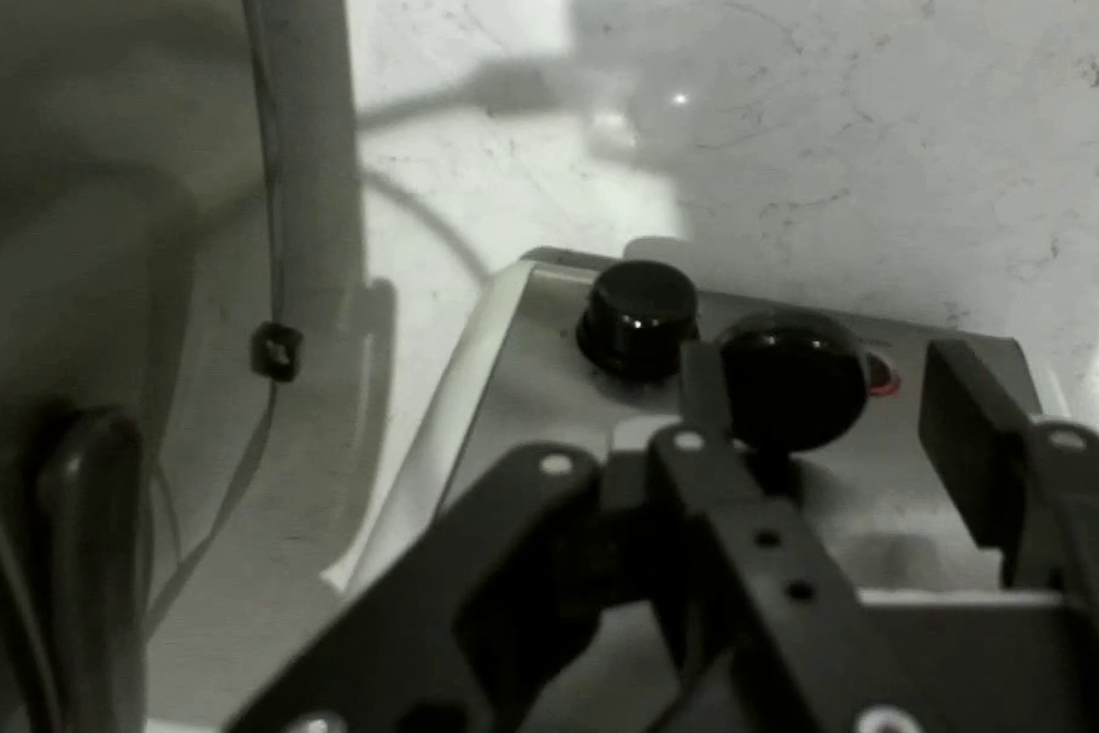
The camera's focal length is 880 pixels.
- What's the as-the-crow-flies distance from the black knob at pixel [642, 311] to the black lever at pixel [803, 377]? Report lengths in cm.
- about 4.8 cm
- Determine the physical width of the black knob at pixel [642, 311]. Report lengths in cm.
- about 2.6 cm
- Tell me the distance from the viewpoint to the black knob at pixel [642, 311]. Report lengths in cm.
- about 19.9 cm
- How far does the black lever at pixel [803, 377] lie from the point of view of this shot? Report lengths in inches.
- about 6.5 in
